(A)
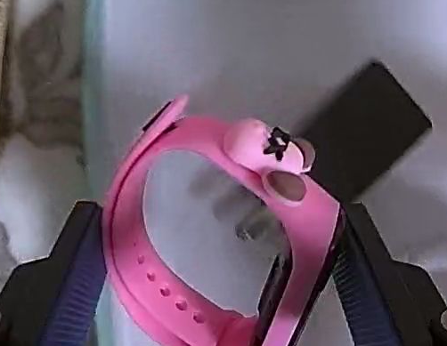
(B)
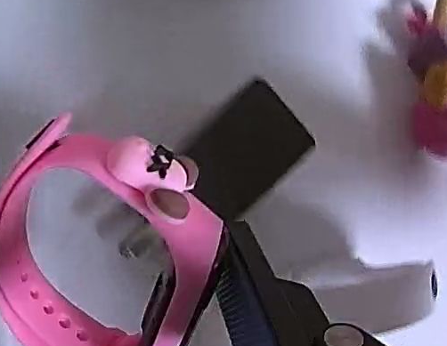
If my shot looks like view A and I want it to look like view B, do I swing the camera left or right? right
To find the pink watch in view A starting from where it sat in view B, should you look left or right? right
